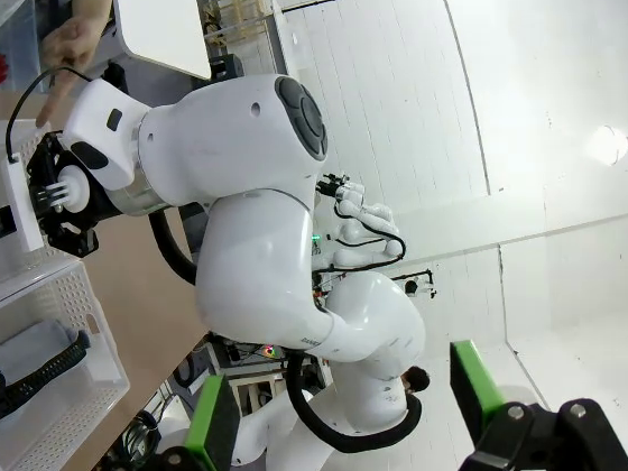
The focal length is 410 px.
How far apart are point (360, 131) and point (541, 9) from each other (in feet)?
8.271

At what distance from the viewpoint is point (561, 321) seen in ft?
13.849

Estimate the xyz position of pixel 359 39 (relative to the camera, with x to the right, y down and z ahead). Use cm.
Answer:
(45.6, -204.5, 390.5)

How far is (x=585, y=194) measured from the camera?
3.865 m

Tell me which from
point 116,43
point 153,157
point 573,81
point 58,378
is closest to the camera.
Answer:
point 153,157

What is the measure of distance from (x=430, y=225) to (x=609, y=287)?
2.478 meters

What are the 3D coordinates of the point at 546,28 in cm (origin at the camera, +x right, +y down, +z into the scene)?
(250.1, -229.1, 352.6)

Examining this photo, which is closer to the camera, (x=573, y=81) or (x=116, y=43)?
(x=116, y=43)

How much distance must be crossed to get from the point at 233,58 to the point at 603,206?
13.889 feet

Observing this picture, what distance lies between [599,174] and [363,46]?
117.55 inches

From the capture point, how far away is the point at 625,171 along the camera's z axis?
3.703 m

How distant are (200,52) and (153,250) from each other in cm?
81.6

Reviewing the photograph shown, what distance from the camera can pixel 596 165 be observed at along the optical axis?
148.24 inches

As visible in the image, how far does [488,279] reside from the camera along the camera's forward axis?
426.8 centimetres

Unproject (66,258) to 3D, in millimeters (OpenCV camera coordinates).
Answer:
(-358, 30, 515)

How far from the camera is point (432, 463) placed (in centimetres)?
284.6

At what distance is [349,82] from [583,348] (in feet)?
12.748

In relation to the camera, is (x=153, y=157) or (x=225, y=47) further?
(x=225, y=47)

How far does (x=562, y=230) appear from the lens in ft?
13.110

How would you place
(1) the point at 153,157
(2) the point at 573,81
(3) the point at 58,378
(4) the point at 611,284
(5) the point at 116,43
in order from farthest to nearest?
(4) the point at 611,284 → (2) the point at 573,81 → (5) the point at 116,43 → (3) the point at 58,378 → (1) the point at 153,157

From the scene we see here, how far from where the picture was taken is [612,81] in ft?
11.464

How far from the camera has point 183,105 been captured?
28.9 centimetres

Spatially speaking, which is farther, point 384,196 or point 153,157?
point 384,196
